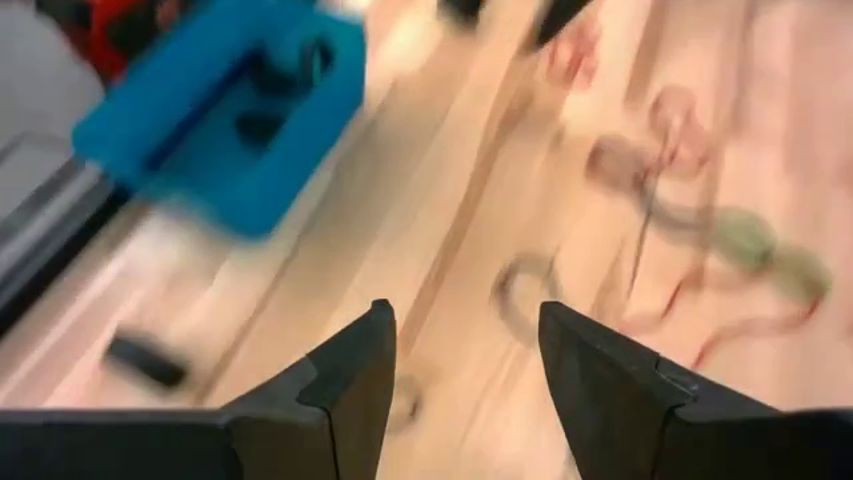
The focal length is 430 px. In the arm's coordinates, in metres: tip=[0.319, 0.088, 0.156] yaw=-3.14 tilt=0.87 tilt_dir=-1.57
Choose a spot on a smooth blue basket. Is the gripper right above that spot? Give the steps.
Smooth blue basket: at (157, 135)
Where the gripper would land: (448, 416)
Gap right in the image ≈ -0.215 m
Gap up in the image ≈ 0.193 m
Image right, in the arm's axes = (cos(yaw), sin(yaw)) = (cos(-3.14), sin(-3.14)) = (-1.000, -0.002)
Image up, in the arm's axes = (-sin(yaw), cos(yaw)) = (0.002, -1.000)
Move = gap right × image right + gap up × image up = -0.215 × (-1.000, -0.002) + 0.193 × (0.002, -1.000) = (0.215, -0.193) m
Target = tip + move = (0.319, 0.088) + (0.215, -0.193) = (0.534, -0.105) m
Distance to move = √(0.215² + (-0.193)²) = 0.289 m
Lined up (within 0.02 m)? 0.289 ≥ 0.02, so no
